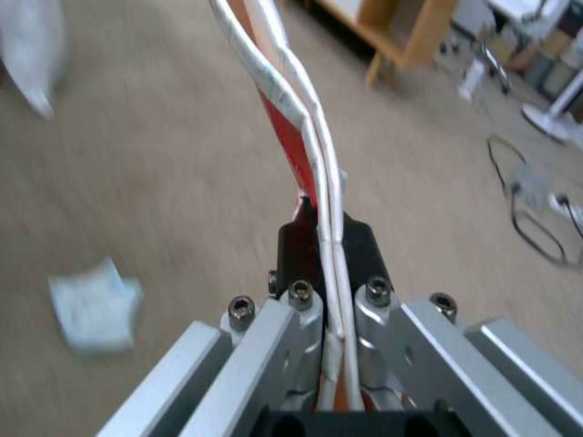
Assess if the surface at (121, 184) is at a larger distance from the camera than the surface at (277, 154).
No
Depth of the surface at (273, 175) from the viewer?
77.9cm.
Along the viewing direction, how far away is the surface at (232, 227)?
63.4cm or so.
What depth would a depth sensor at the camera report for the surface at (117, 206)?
I'd say 56.7cm.
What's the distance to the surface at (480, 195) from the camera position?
113.2cm or so.
